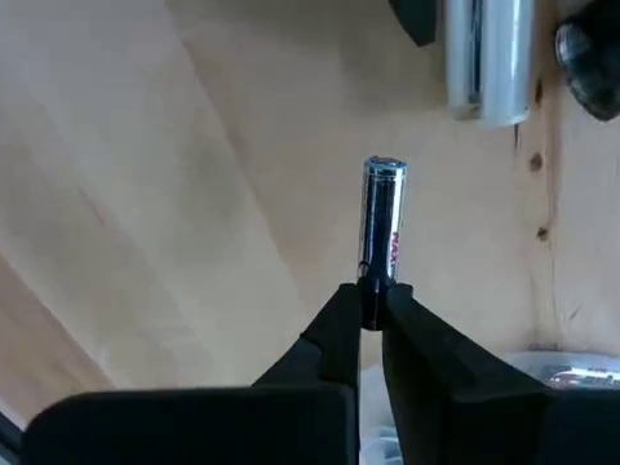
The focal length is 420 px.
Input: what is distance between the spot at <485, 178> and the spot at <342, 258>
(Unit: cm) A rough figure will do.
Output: 5 centimeters.
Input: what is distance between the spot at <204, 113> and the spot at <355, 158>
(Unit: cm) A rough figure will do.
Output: 4 centimeters.
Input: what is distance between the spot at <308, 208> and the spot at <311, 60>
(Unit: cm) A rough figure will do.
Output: 4 centimeters.
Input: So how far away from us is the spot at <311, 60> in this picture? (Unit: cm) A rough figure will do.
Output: 11 centimeters.
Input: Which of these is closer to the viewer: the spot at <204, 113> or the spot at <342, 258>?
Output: The spot at <204, 113>.
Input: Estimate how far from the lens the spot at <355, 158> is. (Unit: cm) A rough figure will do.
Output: 13 centimeters.
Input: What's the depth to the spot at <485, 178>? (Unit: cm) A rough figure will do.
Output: 13 centimeters.
